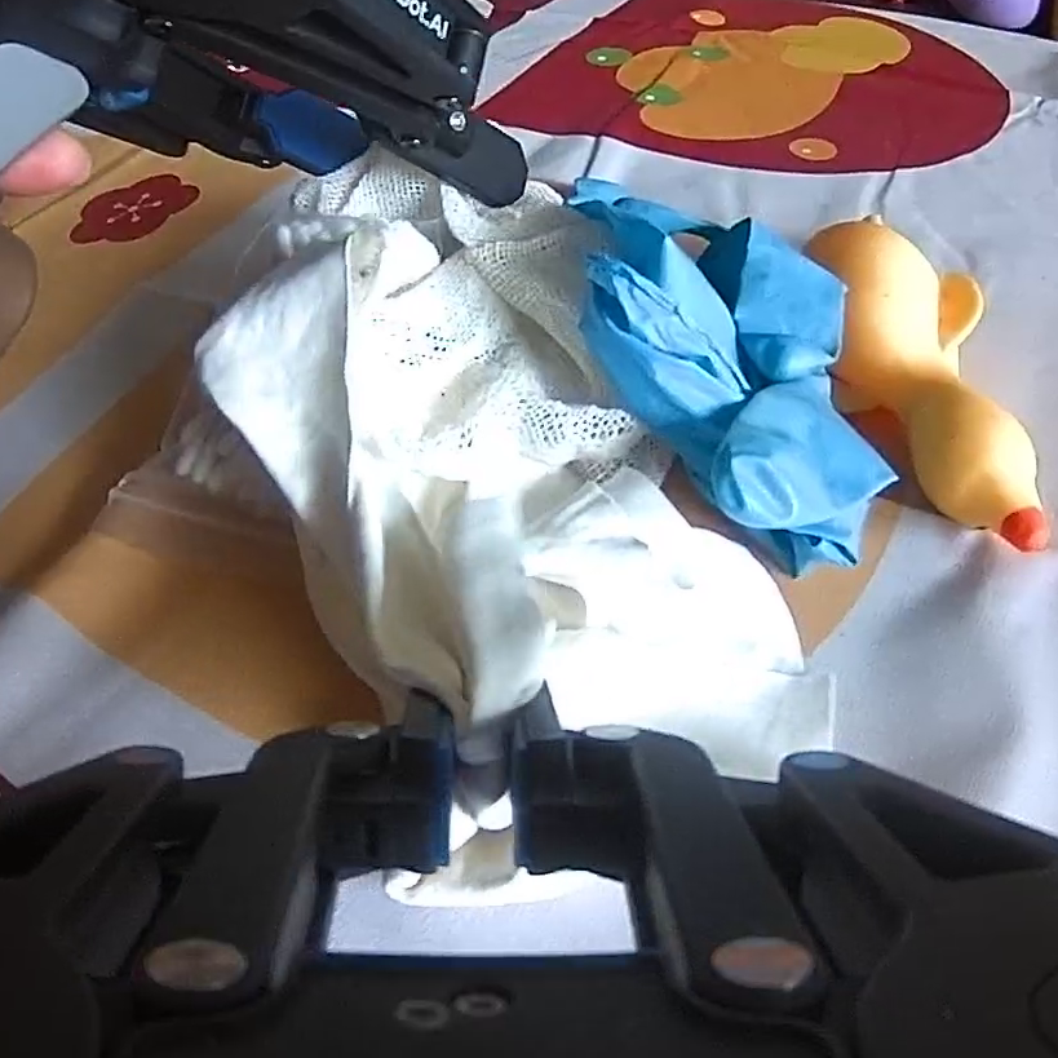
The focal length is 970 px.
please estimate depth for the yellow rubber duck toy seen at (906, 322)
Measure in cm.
21.2
